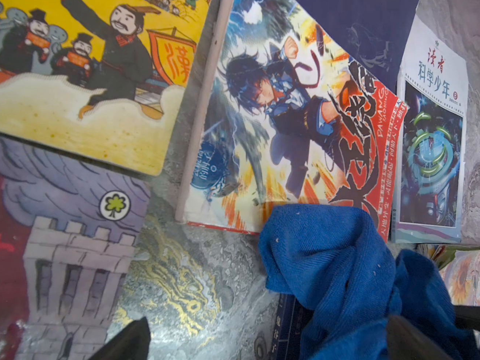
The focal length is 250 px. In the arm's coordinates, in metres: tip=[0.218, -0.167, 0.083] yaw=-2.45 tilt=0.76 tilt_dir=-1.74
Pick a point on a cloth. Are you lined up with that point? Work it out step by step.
Cloth: at (330, 262)
Going straight down, the gripper lands at: (200, 277)
Offset right in the image ~ 0.083 m
Offset up in the image ~ 0.003 m
Image right, in the arm's axes = (cos(yaw), sin(yaw)) = (cos(-2.45), sin(-2.45)) = (-0.770, -0.638)
Image up, in the arm's axes = (-sin(yaw), cos(yaw)) = (0.638, -0.770)
Move = offset right * image right + offset up * image up = 0.083 * (-0.770, -0.638) + 0.003 * (0.638, -0.770) = (-0.062, -0.055) m
New position = tip + move = (0.218, -0.167) + (-0.062, -0.055) = (0.156, -0.222) m
Length of the move = sqrt((-0.062)**2 + (-0.055)**2) = 0.083 m
Lined up (within 0.02 m)? 0.083 >= 0.02, so no
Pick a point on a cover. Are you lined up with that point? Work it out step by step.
Cover: at (432, 84)
Going straight down, the gripper lands at: (200, 277)
Offset right in the image ~ 0.317 m
Offset up in the image ~ 0.184 m
Image right, in the arm's axes = (cos(yaw), sin(yaw)) = (cos(-2.45), sin(-2.45)) = (-0.770, -0.638)
Image up, in the arm's axes = (-sin(yaw), cos(yaw)) = (0.638, -0.770)
Move = offset right * image right + offset up * image up = 0.317 * (-0.770, -0.638) + 0.184 * (0.638, -0.770) = (-0.127, -0.344) m
New position = tip + move = (0.218, -0.167) + (-0.127, -0.344) = (0.091, -0.511) m
Length of the move = sqrt((-0.127)**2 + (-0.344)**2) = 0.367 m
Lined up (within 0.02 m)? 0.367 >= 0.02, so no
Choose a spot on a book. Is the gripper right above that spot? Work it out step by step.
Book: at (298, 117)
Going straight down, the gripper lands at: (200, 277)
Offset right in the image ~ 0.067 m
Offset up in the image ~ 0.101 m
Image right, in the arm's axes = (cos(yaw), sin(yaw)) = (cos(-2.45), sin(-2.45)) = (-0.770, -0.638)
Image up, in the arm's axes = (-sin(yaw), cos(yaw)) = (0.638, -0.770)
Move = offset right * image right + offset up * image up = 0.067 * (-0.770, -0.638) + 0.101 * (0.638, -0.770) = (0.013, -0.121) m
New position = tip + move = (0.218, -0.167) + (0.013, -0.121) = (0.231, -0.288) m
Length of the move = sqrt(0.013**2 + (-0.121)**2) = 0.122 m
Lined up (within 0.02 m)? 0.122 >= 0.02, so no
